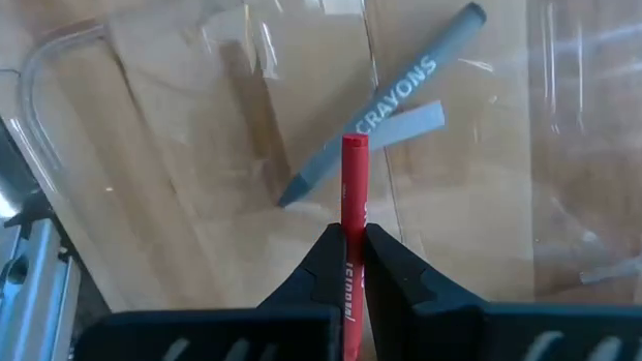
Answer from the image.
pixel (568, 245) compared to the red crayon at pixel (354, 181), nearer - the red crayon at pixel (354, 181)
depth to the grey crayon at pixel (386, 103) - 11 centimeters
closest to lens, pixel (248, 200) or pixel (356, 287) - pixel (356, 287)
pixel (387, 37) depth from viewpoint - 11 centimeters
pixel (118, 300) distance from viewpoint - 14 centimeters
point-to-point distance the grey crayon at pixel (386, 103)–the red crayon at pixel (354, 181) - 3 centimeters
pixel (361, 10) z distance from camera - 11 centimeters
